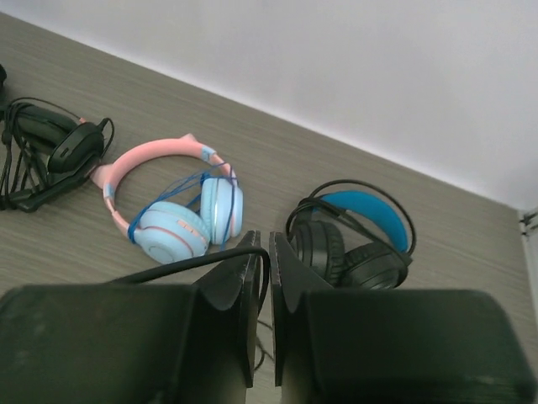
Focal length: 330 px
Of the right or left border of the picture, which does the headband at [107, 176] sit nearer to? left
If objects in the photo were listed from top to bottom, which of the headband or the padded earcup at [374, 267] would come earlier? the headband
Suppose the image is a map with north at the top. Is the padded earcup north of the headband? no
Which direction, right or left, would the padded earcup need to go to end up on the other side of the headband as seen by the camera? left
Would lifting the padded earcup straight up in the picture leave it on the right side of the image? yes
